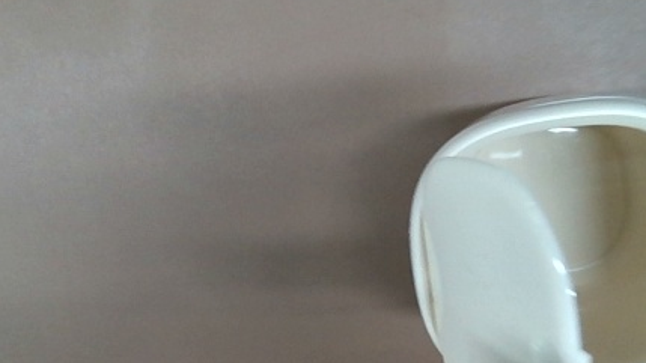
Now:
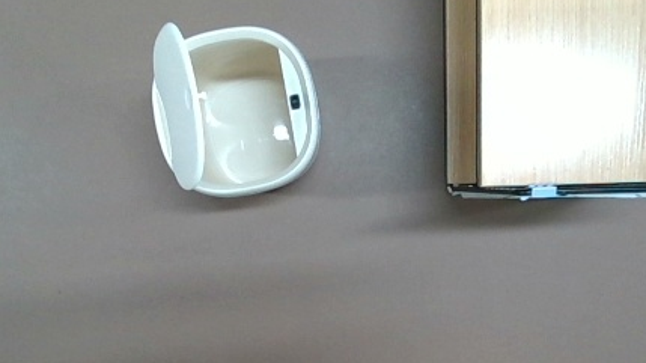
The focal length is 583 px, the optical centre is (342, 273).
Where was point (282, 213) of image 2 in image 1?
hidden
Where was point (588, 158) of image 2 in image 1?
out of view
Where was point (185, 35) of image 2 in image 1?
[437, 46]
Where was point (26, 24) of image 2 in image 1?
[195, 31]
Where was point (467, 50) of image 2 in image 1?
out of view
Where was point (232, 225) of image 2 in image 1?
hidden
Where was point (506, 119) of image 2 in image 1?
out of view
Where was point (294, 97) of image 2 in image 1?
out of view
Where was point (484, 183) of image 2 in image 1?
out of view
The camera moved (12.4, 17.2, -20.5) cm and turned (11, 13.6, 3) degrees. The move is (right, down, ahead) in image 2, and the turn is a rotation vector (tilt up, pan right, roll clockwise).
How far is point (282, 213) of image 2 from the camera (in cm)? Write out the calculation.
In image 1: hidden, so can't triangulate
Depth ≈ 61.2 cm
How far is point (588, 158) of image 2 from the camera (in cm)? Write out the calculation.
In image 1: out of view, so can't triangulate
Depth ≈ 44.2 cm
